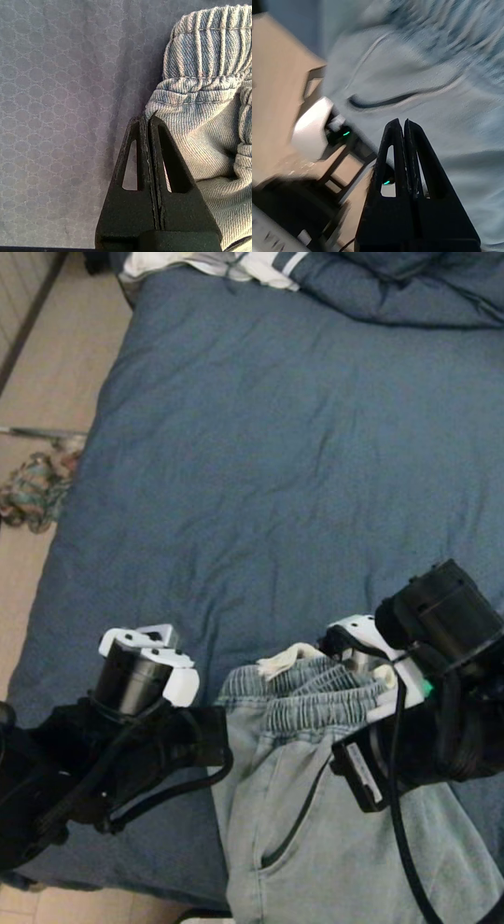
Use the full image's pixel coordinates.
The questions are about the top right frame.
range to pixel (456, 119): 16.5 cm.
range to the pocket slit located at (400, 98): 18.3 cm.
range to pixel (278, 122): 144.8 cm.
range to pixel (343, 135): 89.5 cm.
range to pixel (465, 179): 19.8 cm.
range to pixel (409, 106): 18.2 cm.
